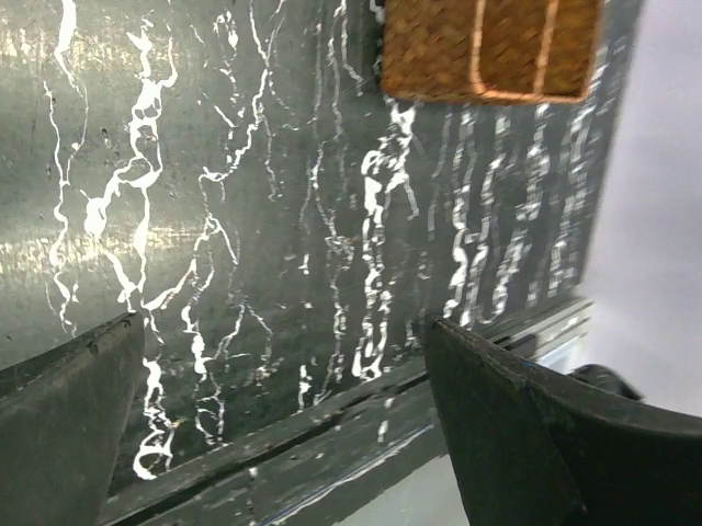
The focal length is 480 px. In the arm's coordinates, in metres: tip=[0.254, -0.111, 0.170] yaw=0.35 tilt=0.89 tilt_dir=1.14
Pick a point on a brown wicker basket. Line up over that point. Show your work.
Brown wicker basket: pixel (502, 49)
Spot straight below the gripper: (102, 238)
Offset right in the picture ~ 0.305 m
Offset up in the picture ~ 0.119 m
Picture right, in the arm's axes = (cos(yaw), sin(yaw)) = (cos(0.35), sin(0.35)) = (0.939, 0.343)
Picture up, in the arm's axes = (-sin(yaw), cos(yaw)) = (-0.343, 0.939)
Move = offset right * picture right + offset up * picture up = 0.305 * (0.939, 0.343) + 0.119 * (-0.343, 0.939) = (0.246, 0.216) m
New position = tip + move = (0.254, -0.111) + (0.246, 0.216) = (0.500, 0.105) m
Length of the move = sqrt(0.246**2 + 0.216**2) = 0.327 m
Lined up before the move (within 0.02 m)? 0.327 >= 0.02, so no
